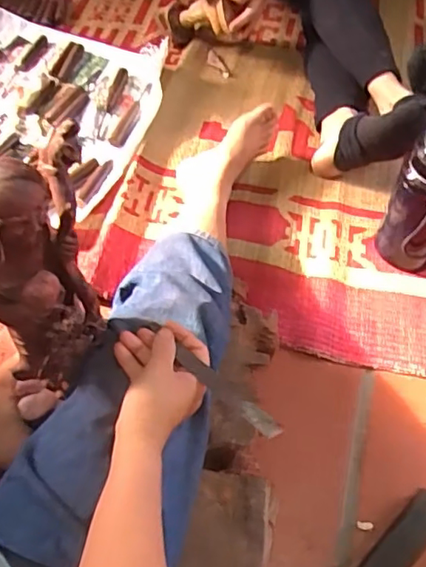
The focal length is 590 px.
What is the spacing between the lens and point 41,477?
51.3 centimetres

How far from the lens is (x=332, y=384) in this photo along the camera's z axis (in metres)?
0.79

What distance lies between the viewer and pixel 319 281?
0.89 metres

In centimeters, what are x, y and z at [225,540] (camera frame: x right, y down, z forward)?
(1.1, 24.5, 56.0)

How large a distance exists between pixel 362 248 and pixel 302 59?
0.49 m

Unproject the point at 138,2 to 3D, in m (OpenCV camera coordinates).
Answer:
(-0.169, -0.639, 1.336)

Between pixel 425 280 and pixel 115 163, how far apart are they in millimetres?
535

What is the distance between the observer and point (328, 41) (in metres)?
1.10

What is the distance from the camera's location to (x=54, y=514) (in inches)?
19.14

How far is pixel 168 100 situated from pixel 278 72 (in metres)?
0.25

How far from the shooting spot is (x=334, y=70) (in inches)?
44.34

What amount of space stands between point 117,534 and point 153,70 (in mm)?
921

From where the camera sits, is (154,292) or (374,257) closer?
(154,292)

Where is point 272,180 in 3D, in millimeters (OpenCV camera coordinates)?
(103, -178, 1020)

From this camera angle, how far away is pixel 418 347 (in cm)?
82.0

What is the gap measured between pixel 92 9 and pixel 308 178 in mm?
672

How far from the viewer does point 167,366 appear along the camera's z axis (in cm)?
54.1

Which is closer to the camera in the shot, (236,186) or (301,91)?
(236,186)

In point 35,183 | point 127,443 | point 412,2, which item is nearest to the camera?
point 35,183

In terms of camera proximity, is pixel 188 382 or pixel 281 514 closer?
pixel 188 382

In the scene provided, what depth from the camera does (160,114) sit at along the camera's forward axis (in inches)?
42.05

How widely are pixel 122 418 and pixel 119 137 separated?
66.1 cm

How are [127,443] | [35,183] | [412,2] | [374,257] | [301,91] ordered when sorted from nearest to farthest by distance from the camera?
[35,183] → [127,443] → [374,257] → [301,91] → [412,2]
